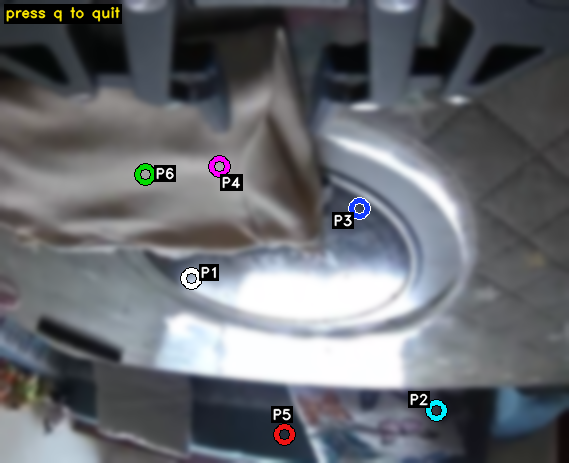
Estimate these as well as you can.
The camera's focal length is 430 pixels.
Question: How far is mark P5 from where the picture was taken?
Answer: Roughly 183.4 centimeters.

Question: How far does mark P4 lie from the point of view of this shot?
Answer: Roughly 22.2 centimeters.

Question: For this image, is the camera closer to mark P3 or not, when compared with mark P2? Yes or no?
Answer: Yes.

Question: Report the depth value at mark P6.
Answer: Roughly 23.8 centimeters.

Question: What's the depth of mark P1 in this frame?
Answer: Roughly 39.4 centimeters.

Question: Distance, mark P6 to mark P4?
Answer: Roughly 4.9 centimeters.

